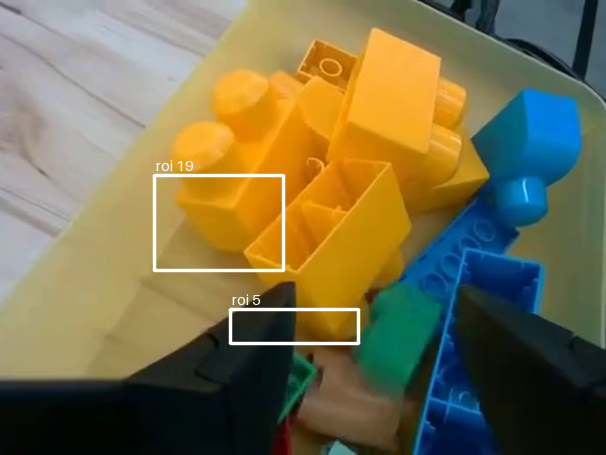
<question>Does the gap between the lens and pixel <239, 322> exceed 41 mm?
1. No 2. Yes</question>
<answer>2</answer>
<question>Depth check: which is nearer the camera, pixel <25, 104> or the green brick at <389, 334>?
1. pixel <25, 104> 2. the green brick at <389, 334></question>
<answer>2</answer>
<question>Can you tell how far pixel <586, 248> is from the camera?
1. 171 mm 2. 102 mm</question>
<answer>1</answer>
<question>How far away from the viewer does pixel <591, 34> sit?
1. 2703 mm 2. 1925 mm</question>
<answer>2</answer>
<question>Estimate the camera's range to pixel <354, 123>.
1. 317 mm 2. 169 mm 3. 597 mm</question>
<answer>2</answer>
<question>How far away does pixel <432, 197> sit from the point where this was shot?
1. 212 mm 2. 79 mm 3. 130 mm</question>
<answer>1</answer>
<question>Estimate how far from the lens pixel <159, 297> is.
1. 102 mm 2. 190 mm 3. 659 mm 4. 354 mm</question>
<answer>2</answer>
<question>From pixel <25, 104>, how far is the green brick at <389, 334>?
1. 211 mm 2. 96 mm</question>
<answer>1</answer>
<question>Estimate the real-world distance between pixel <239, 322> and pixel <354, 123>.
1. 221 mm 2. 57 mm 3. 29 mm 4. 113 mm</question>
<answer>4</answer>
